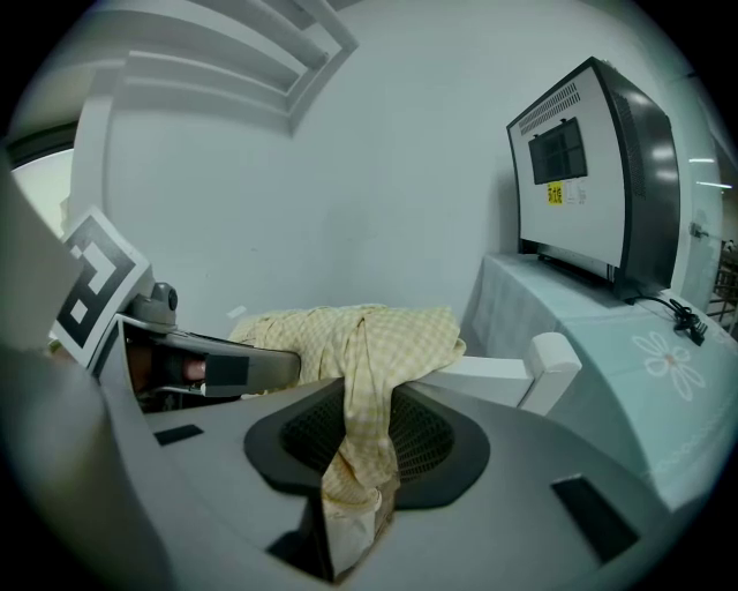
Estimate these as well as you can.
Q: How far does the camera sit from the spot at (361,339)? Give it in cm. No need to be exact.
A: 10 centimeters
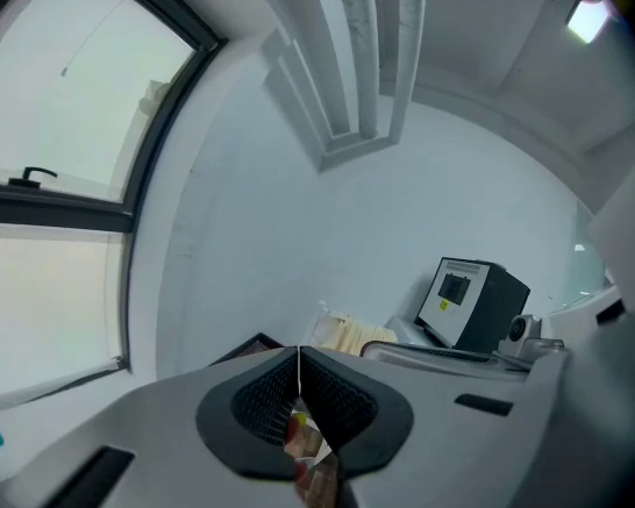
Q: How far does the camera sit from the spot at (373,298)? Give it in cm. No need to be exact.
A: 126 centimeters
